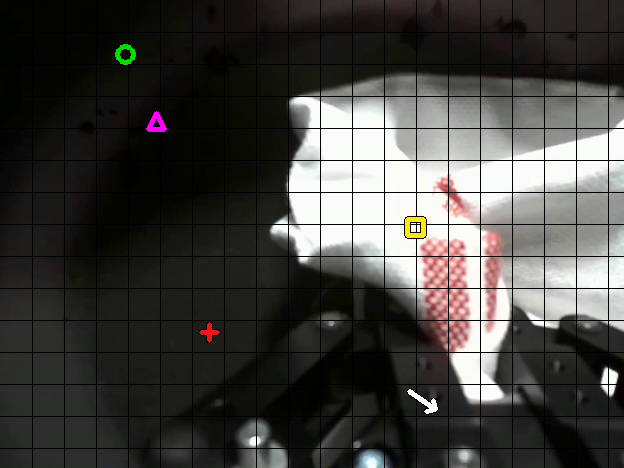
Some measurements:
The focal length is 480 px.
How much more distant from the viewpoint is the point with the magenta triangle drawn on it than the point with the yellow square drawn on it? around 5.3 cm
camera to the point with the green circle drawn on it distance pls around 15.4 cm
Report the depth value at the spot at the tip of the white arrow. around 8.3 cm
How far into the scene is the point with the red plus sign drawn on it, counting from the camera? around 19.2 cm
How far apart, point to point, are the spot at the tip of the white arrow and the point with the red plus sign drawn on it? around 12.5 cm
